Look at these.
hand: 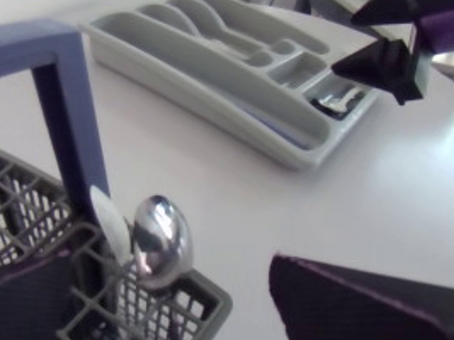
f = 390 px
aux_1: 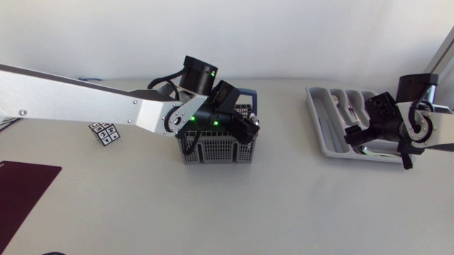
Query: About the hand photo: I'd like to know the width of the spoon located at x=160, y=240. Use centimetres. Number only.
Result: 2.0
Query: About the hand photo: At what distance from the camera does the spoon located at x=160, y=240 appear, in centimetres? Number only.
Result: 12.7
